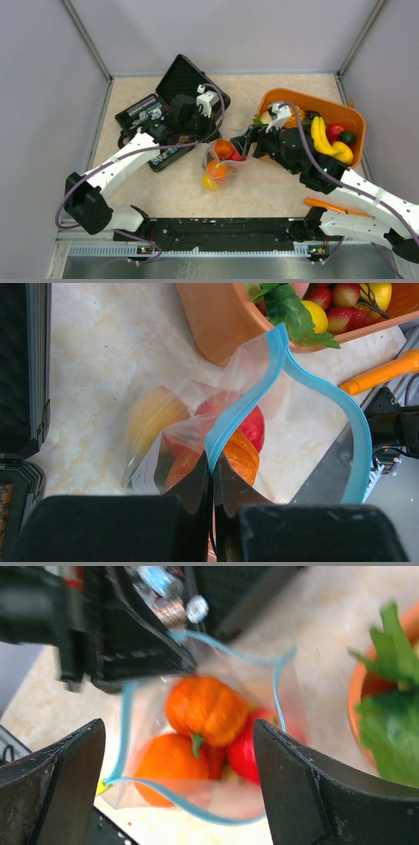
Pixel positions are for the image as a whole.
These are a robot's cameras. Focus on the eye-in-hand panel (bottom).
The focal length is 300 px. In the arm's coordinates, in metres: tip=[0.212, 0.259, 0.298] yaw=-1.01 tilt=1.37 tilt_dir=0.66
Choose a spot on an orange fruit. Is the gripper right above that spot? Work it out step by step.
Orange fruit: pixel (169, 766)
Where the gripper would land: (277, 790)
Offset right in the picture: about -0.069 m
Offset up in the picture: about 0.008 m
Picture right, in the arm's axes = (cos(yaw), sin(yaw)) = (cos(-1.01), sin(-1.01)) = (0.532, -0.847)
Picture up, in the arm's axes = (-sin(yaw), cos(yaw)) = (0.847, 0.532)
Move = offset right * picture right + offset up * picture up = -0.069 * (0.532, -0.847) + 0.008 * (0.847, 0.532) = (-0.030, 0.063) m
New position = tip + move = (0.212, 0.259) + (-0.030, 0.063) = (0.182, 0.322) m
Length of the move = sqrt((-0.030)^2 + 0.063^2) = 0.070 m
Lined up (within 0.02 m)? 0.070 >= 0.02, so no
